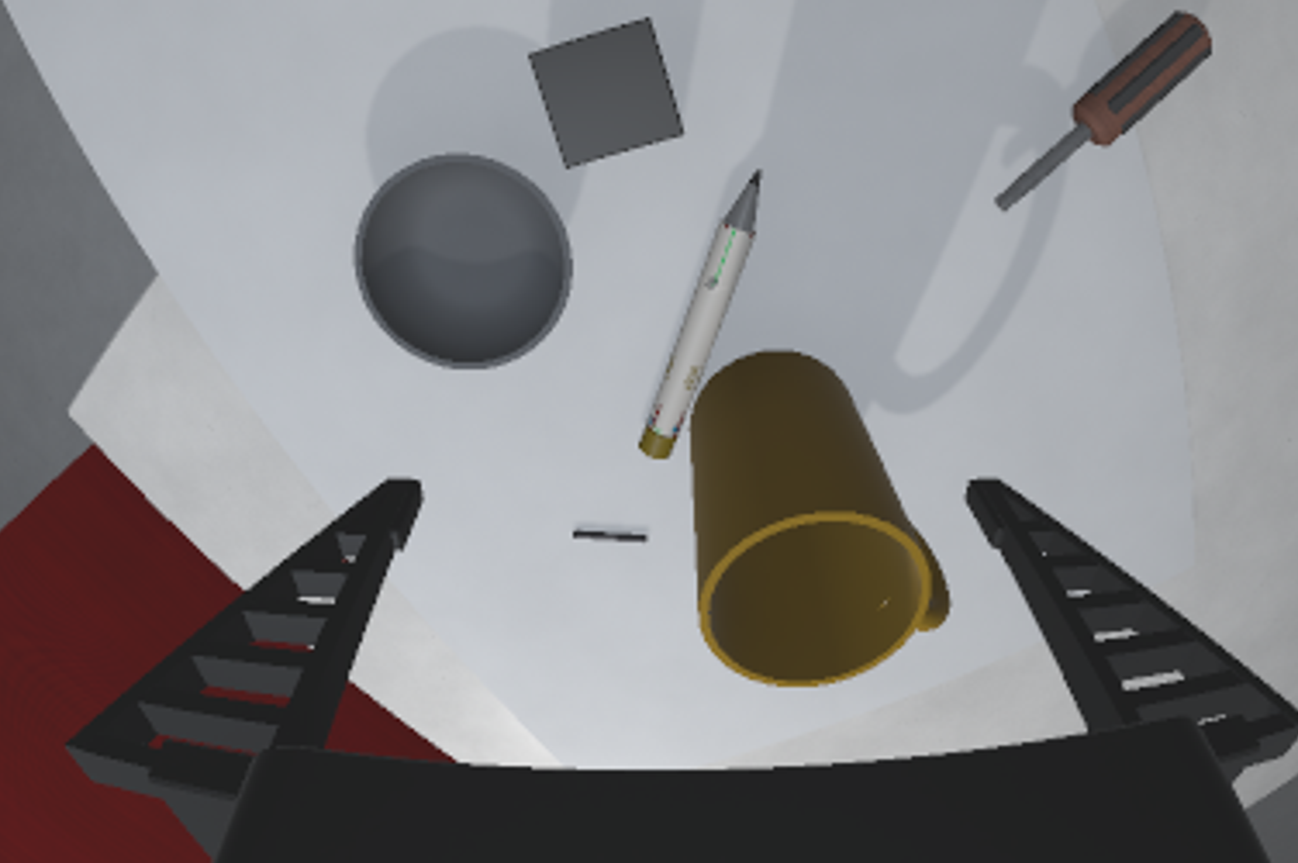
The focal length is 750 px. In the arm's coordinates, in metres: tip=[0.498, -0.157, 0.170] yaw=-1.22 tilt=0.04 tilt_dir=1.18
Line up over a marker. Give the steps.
Marker: pixel (702, 322)
Where the gripper would land: (681, 237)
Offset right in the picture ≈ 0.007 m
Offset up in the picture ≈ -0.029 m
Picture right, in the arm's axes = (cos(yaw), sin(yaw)) = (cos(-1.22), sin(-1.22)) = (0.344, -0.939)
Picture up, in the arm's axes = (-sin(yaw), cos(yaw)) = (0.939, 0.344)
Move = offset right × picture right + offset up × picture up = 0.007 × (0.344, -0.939) + (-0.029) × (0.939, 0.344) = (-0.025, -0.017) m
Goal = tip + move = (0.498, -0.157) + (-0.025, -0.017) = (0.473, -0.174) m
Length of the move = √((-0.025)² + (-0.017)²) = 0.030 m
Lined up before moving (within 0.02 m)? 0.030 ≥ 0.02, so no
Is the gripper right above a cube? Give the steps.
Cube: pixel (605, 91)
Where the gripper would land: (681, 237)
Offset right in the picture ≈ -0.026 m
Offset up in the picture ≈ 0.058 m
Picture right, in the arm's axes = (cos(yaw), sin(yaw)) = (cos(-1.22), sin(-1.22)) = (0.344, -0.939)
Picture up, in the arm's axes = (-sin(yaw), cos(yaw)) = (0.939, 0.344)
Move = offset right × picture right + offset up × picture up = -0.026 × (0.344, -0.939) + 0.058 × (0.939, 0.344) = (0.046, 0.044) m
Goal = tip + move = (0.498, -0.157) + (0.046, 0.044) = (0.544, -0.113) m
Length of the move = √(0.046² + 0.044²) = 0.064 m
Lined up (within 0.02 m)? 0.064 ≥ 0.02, so no
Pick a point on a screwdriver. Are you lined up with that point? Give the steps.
Screwdriver: pixel (1123, 94)
Where the gripper would land: (681, 237)
Offset right in the picture ≈ 0.164 m
Offset up in the picture ≈ 0.074 m
Picture right, in the arm's axes = (cos(yaw), sin(yaw)) = (cos(-1.22), sin(-1.22)) = (0.344, -0.939)
Picture up, in the arm's axes = (-sin(yaw), cos(yaw)) = (0.939, 0.344)
Move = offset right × picture right + offset up × picture up = 0.164 × (0.344, -0.939) + 0.074 × (0.939, 0.344) = (0.126, -0.129) m
Goal = tip + move = (0.498, -0.157) + (0.126, -0.129) = (0.624, -0.286) m
Length of the move = √(0.126² + (-0.129)²) = 0.180 m
Lined up (within 0.02 m)? 0.180 ≥ 0.02, so no
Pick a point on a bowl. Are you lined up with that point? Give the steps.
Bowl: pixel (464, 260)
Where the gripper would land: (681, 237)
Offset right in the picture ≈ -0.084 m
Offset up in the picture ≈ -0.008 m
Picture right, in the arm's axes = (cos(yaw), sin(yaw)) = (cos(-1.22), sin(-1.22)) = (0.344, -0.939)
Picture up, in the arm's axes = (-sin(yaw), cos(yaw)) = (0.939, 0.344)
Move = offset right × picture right + offset up × picture up = -0.084 × (0.344, -0.939) + (-0.008) × (0.939, 0.344) = (-0.036, 0.076) m
Goal = tip + move = (0.498, -0.157) + (-0.036, 0.076) = (0.462, -0.081) m
Length of the move = √((-0.036)² + 0.076²) = 0.084 m
Lined up (within 0.02 m)? 0.084 ≥ 0.02, so no
